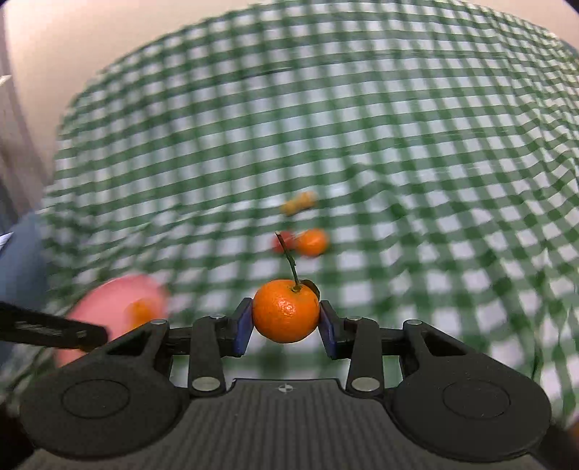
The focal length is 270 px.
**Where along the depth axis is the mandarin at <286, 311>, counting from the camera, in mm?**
Estimated at 124 mm.

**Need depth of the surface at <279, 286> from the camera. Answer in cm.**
Close to 13.4 cm.

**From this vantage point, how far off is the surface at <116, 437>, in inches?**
Its depth is about 1.3 in.

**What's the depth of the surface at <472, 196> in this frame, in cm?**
About 37.7 cm.

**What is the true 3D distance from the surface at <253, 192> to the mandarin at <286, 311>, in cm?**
My estimate is 43.1 cm.

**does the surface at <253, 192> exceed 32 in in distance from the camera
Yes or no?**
No.

